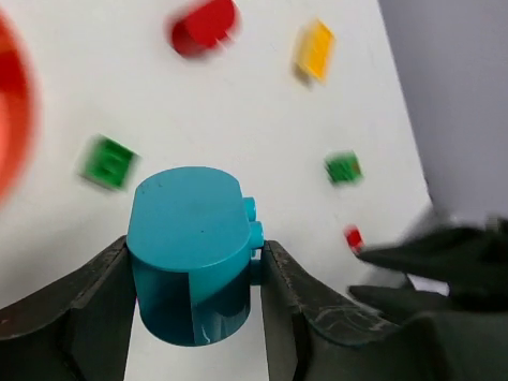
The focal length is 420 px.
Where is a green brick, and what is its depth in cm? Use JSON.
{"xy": [107, 165], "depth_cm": 32.6}
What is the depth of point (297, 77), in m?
0.485
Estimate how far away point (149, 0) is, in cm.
36.6
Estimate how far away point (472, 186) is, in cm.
68.0
